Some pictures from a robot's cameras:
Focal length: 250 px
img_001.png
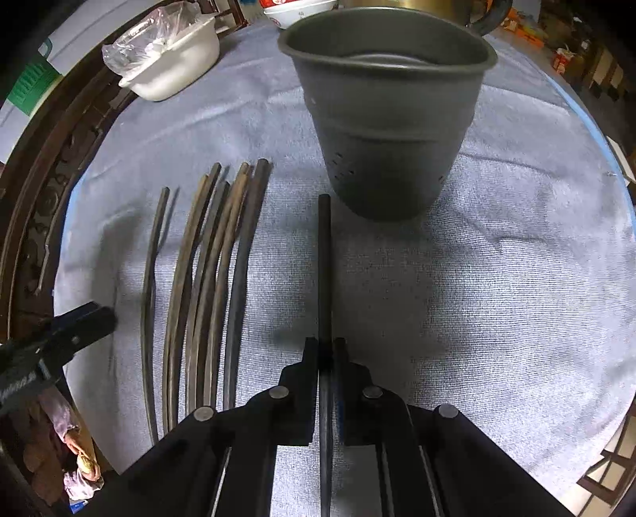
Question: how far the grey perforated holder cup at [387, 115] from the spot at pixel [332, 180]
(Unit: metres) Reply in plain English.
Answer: About 0.072 metres.

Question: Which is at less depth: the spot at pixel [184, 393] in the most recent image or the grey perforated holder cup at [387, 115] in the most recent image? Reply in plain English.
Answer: Closer: the grey perforated holder cup at [387, 115] in the most recent image

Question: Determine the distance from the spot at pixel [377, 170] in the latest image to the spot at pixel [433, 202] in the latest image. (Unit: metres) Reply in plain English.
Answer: About 0.054 metres, straight-line.

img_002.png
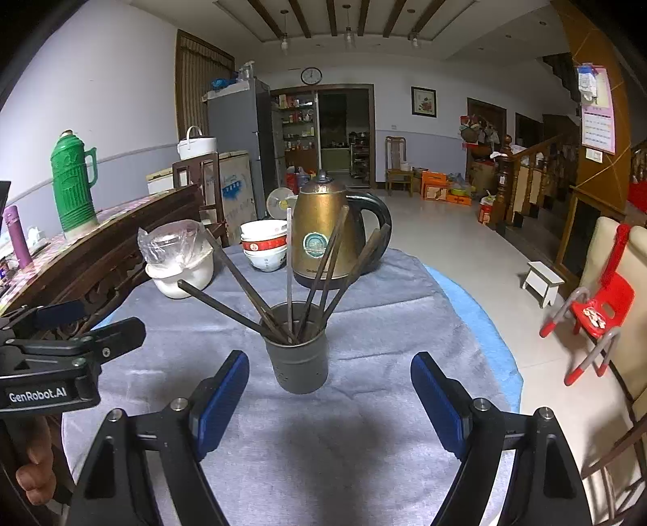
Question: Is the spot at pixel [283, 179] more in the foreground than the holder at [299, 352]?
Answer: No

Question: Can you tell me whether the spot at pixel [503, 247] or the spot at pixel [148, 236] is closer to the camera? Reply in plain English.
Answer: The spot at pixel [148, 236] is closer.

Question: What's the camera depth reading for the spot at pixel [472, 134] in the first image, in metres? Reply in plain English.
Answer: Maybe 0.138 metres.

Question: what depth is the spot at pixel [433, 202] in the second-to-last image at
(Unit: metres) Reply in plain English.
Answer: 0.127 metres or so.

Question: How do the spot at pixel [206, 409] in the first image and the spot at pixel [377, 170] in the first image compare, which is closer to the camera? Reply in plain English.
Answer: The spot at pixel [206, 409] in the first image is closer to the camera.

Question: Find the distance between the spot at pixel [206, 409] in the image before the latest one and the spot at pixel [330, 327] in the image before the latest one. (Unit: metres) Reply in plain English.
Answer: It's about 0.077 metres.

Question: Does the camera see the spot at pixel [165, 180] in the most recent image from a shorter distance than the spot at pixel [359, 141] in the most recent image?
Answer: Yes

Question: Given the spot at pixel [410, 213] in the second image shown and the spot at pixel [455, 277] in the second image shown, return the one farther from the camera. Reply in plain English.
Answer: The spot at pixel [410, 213] in the second image shown is farther.

